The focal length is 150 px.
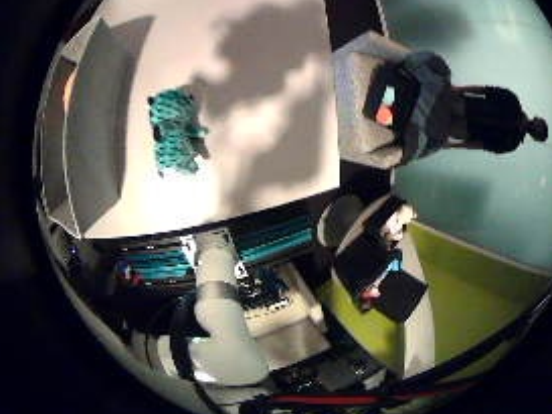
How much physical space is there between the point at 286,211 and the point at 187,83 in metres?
0.389

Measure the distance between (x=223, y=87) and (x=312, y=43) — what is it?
0.814ft

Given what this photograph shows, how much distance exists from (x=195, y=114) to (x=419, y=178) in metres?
2.251

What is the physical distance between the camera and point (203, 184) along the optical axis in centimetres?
30.6

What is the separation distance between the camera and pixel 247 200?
13.78 inches

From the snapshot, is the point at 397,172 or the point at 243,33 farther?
the point at 397,172

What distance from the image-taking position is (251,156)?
1.016 ft

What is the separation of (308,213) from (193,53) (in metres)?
0.501

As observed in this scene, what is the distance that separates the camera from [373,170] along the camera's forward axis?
1.490m

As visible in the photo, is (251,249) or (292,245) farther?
(292,245)

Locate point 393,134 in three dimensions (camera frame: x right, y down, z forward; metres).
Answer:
(0.842, -0.484, 0.789)

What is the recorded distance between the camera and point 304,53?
0.746ft

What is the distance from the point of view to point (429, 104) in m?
0.514

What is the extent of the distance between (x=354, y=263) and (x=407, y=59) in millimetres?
1479

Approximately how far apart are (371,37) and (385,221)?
3.726 ft

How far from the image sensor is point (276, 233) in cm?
46.4

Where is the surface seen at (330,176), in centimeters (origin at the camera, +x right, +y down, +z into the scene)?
(14.8, -7.9, 39.1)

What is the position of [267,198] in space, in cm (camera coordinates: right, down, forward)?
(-1.9, -1.8, 36.2)

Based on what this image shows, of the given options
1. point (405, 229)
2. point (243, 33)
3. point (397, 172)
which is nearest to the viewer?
point (243, 33)

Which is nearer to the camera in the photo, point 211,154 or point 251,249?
point 211,154

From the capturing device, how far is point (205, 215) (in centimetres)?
33.5

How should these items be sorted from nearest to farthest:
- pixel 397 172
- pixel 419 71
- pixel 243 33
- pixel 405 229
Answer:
pixel 243 33
pixel 419 71
pixel 405 229
pixel 397 172

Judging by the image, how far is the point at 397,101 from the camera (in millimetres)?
604
